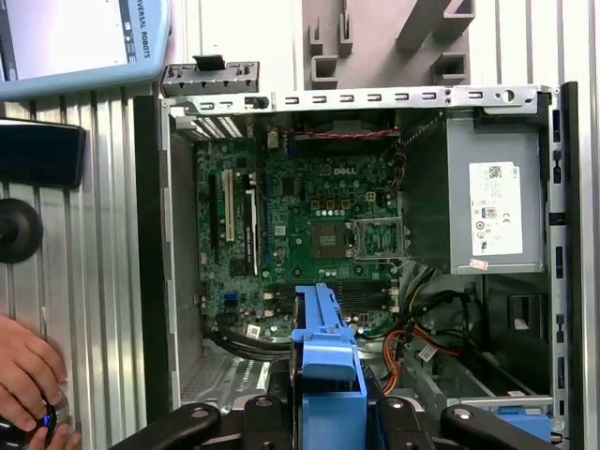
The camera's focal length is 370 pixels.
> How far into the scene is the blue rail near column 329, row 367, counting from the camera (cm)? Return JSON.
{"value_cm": 12.3}
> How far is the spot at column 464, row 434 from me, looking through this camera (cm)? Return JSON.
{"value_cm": 9.9}
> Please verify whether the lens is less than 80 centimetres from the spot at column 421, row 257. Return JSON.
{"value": true}
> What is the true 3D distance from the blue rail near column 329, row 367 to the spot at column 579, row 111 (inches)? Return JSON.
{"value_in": 20.6}
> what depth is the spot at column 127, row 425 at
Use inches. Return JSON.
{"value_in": 18.8}
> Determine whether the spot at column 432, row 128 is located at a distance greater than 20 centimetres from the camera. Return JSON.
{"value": true}
